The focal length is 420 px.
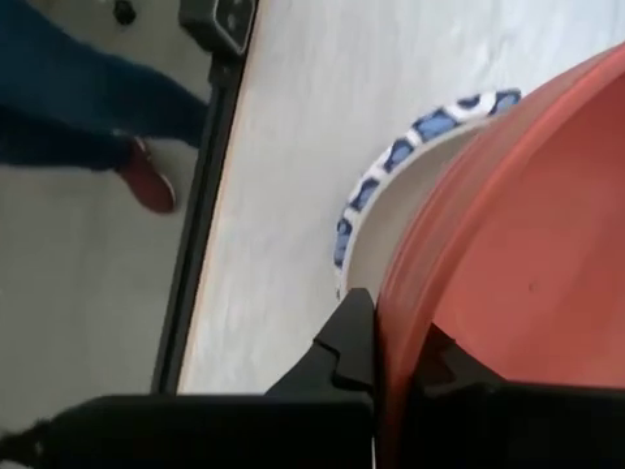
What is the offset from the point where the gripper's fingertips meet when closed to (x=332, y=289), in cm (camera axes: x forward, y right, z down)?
(15.9, 0.0, 1.6)

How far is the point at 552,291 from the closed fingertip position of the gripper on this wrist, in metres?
0.063

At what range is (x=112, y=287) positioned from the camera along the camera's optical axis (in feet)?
3.628

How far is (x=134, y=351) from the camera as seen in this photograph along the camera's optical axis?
1085mm

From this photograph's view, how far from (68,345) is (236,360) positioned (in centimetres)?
107.0

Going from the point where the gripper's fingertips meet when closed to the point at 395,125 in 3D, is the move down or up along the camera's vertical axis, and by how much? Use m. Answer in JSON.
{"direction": "up", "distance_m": 0.088}

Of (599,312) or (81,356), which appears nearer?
(599,312)

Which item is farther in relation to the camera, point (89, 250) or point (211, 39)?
point (89, 250)

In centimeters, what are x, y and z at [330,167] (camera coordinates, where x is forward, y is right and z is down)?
(27.3, 1.2, -4.3)

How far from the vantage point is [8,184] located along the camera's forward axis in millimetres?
1192

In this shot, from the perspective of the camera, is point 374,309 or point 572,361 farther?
point 572,361

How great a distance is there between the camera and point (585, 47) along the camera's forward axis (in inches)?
9.75

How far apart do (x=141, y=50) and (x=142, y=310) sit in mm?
746

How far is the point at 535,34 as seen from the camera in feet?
0.840

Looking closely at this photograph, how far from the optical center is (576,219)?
0.118m

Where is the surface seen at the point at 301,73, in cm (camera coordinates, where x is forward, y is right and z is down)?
(28.7, -0.7, -10.9)

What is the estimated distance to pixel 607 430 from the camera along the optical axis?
0.034 m

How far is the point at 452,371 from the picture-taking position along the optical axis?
2.48 inches

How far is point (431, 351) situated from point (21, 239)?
1.379 m

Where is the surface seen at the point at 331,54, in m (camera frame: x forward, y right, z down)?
(0.285, 0.013, -0.122)

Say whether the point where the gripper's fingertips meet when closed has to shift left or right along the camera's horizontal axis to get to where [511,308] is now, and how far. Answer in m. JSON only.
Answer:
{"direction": "right", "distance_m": 0.046}

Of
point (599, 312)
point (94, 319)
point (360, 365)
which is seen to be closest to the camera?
point (360, 365)

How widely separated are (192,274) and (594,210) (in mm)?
237

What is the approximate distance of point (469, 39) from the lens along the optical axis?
266 mm

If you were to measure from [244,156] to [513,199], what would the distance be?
20.8 cm

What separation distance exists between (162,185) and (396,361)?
1.068m

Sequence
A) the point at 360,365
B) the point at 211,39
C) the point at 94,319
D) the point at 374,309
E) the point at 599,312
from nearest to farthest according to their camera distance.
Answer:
1. the point at 360,365
2. the point at 374,309
3. the point at 599,312
4. the point at 211,39
5. the point at 94,319
